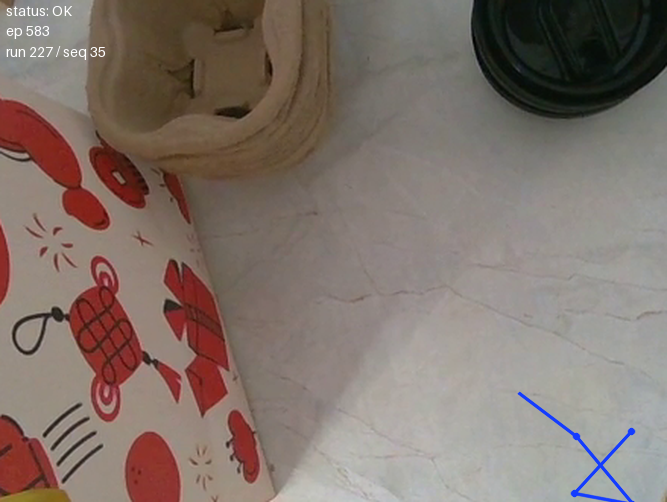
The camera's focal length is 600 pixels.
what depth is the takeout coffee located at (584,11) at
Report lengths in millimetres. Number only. 272
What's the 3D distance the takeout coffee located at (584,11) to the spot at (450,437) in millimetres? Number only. 209
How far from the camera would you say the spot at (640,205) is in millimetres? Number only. 276
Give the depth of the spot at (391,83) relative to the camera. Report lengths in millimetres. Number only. 328
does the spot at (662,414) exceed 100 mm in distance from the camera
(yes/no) yes
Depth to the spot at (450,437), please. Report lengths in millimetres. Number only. 291
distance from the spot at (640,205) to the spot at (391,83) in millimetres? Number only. 142
